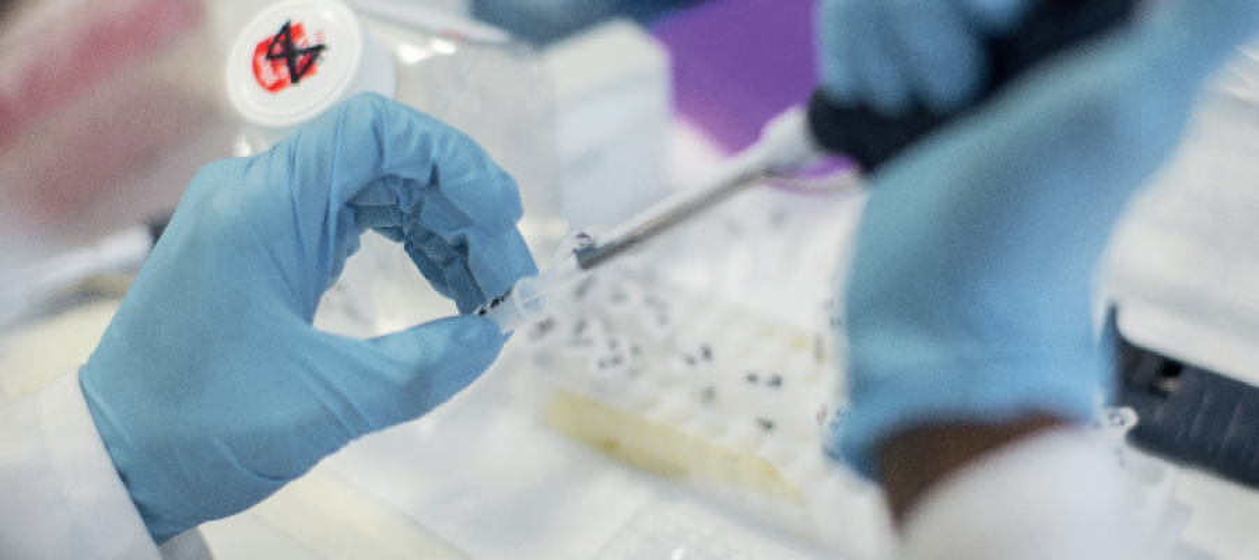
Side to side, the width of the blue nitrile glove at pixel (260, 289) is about 9.6 centimeters.
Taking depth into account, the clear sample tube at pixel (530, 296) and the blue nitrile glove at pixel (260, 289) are 8.2 centimeters apart.
